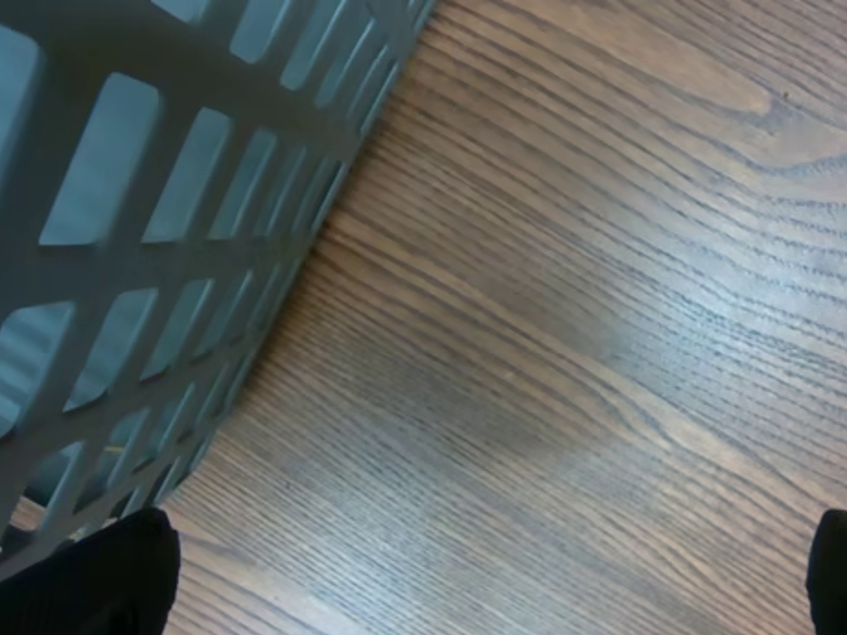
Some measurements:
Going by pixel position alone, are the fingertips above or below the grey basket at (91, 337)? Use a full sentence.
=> The fingertips appear below the grey basket at (91, 337) in the photo.
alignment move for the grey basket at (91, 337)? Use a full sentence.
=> In the plane perpendicular to the gripper's axis, the tool must move to align with the grey basket by 7.1cm to the left and 2.4cm up.
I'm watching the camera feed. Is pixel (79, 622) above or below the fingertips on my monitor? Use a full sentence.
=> In the image, pixel (79, 622) is below the fingertips.
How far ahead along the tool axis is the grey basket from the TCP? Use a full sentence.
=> Moving straight along its axis, the tool tip reaches the level of the grey basket after 2.5cm.
